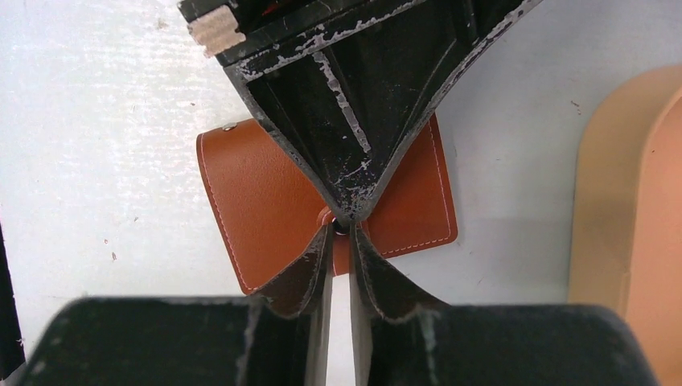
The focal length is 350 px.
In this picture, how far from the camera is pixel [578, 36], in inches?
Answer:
Roughly 6.3 in.
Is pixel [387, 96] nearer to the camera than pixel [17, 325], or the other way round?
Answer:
pixel [387, 96]
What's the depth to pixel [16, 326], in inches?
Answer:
It's roughly 7.5 in from the lens.
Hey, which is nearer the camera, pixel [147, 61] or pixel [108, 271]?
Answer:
Pixel [147, 61], it seems.
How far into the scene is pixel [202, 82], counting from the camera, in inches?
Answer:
6.3 in.
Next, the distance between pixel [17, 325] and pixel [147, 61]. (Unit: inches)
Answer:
Just about 6.4 in.
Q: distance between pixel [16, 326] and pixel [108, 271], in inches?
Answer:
Approximately 2.5 in.
